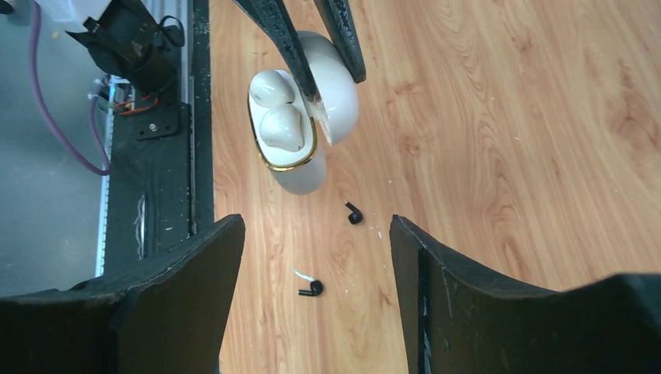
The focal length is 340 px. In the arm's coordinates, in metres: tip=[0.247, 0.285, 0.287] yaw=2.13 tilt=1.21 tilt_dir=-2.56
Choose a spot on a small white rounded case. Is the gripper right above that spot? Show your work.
Small white rounded case: pixel (283, 114)
Spot straight below the gripper: (338, 272)
Error right in the picture ≈ -0.005 m
Error up in the picture ≈ 0.029 m
Picture right, in the arm's axes = (cos(yaw), sin(yaw)) = (cos(2.13), sin(2.13)) = (-0.531, 0.848)
Picture up, in the arm's axes = (-sin(yaw), cos(yaw)) = (-0.848, -0.531)
Move = error right × picture right + error up × picture up = -0.005 × (-0.531, 0.848) + 0.029 × (-0.848, -0.531) = (-0.022, -0.020) m
Target = tip + move = (0.247, 0.285) + (-0.022, -0.020) = (0.225, 0.265) m
Distance to move = √((-0.022)² + (-0.020)²) = 0.030 m
Lined up (within 0.02 m)? 0.030 ≥ 0.02, so no
